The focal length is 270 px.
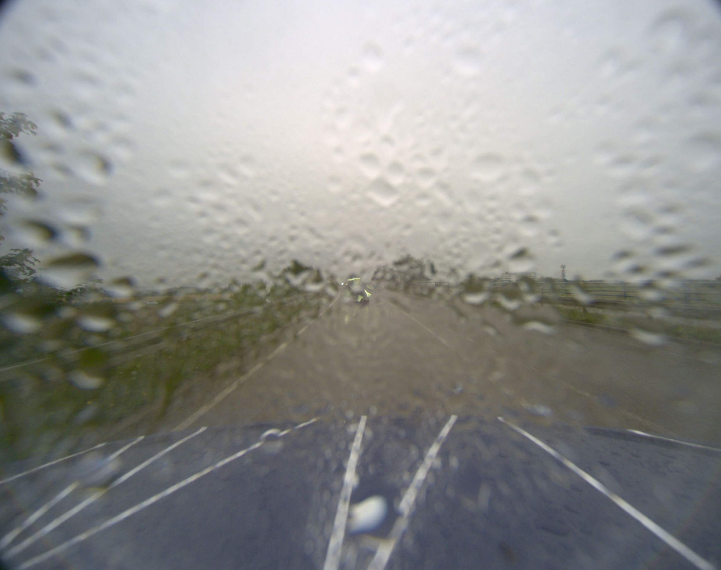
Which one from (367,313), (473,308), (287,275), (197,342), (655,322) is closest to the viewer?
(197,342)

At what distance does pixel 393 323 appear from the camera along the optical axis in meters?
9.84

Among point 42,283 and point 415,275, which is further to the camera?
point 415,275

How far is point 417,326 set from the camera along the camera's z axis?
904 centimetres

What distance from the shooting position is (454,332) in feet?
26.0

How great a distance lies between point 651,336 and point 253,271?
435 inches

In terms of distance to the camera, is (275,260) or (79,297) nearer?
(79,297)

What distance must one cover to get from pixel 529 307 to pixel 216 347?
1314 centimetres

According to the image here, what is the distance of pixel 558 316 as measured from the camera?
10.1 metres

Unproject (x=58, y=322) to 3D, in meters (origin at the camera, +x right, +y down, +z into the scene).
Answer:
(-6.16, 0.77, 5.55)

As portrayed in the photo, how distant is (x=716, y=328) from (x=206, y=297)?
2737 centimetres

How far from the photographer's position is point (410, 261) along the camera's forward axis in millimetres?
57360

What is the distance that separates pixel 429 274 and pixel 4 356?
46.3 m

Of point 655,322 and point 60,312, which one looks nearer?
point 60,312

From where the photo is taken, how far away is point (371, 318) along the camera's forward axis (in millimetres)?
11311

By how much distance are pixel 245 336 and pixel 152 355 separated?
100 inches

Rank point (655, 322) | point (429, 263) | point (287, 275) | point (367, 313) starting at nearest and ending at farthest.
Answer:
1. point (655, 322)
2. point (367, 313)
3. point (287, 275)
4. point (429, 263)

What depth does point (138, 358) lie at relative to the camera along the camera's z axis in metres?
3.66

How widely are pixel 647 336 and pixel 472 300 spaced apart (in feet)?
35.7

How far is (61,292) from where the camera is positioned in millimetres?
6887

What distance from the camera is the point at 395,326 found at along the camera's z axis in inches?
369

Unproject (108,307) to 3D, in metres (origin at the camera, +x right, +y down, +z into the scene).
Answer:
(-6.24, 0.56, 6.73)

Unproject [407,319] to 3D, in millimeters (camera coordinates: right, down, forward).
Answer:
(1859, 1355, 10517)
